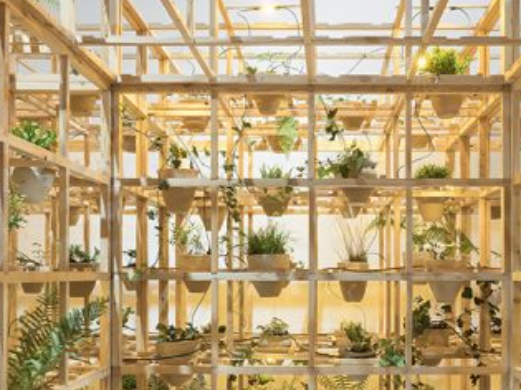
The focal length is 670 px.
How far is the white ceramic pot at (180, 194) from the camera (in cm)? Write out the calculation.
Endpoints: (179, 168), (179, 216)
Real size ≈ 30.5 cm
Size in the image = 216 - 168 = 48 px
Depth = focal length * real size / size in the image = 670 * 30.5 / 48 = 425.7 cm
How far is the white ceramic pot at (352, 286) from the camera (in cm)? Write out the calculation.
Endpoints: (354, 259), (352, 303)
Real size ≈ 29.8 cm
Size in the image = sqrt((354 - 352)^2 + (303 - 259)^2) = 44 px
Depth = focal length * real size / size in the image = 670 * 29.8 / 44 = 453.8 cm
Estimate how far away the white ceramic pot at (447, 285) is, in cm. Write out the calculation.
Endpoints: (449, 258), (449, 305)
Real size ≈ 30.3 cm
Size in the image = 305 - 258 = 47 px
Depth = focal length * real size / size in the image = 670 * 30.3 / 47 = 431.9 cm
